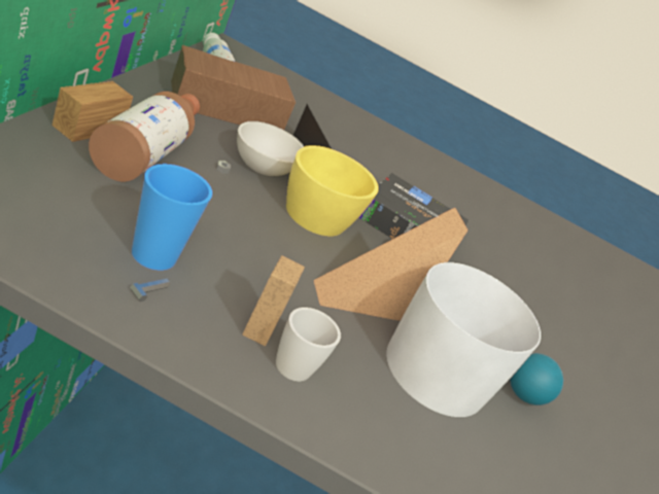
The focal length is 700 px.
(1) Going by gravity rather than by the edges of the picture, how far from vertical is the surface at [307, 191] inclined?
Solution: 8°
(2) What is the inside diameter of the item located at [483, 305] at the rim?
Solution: 13 centimetres
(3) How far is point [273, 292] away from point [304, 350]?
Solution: 6 centimetres
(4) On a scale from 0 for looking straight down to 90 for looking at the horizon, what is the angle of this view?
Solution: 59°
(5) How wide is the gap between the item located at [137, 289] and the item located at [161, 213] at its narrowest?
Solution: 2 centimetres
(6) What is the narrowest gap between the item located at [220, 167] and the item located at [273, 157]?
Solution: 2 centimetres
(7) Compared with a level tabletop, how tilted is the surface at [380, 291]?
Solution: 90°
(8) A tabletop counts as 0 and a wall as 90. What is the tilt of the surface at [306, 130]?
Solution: 90°
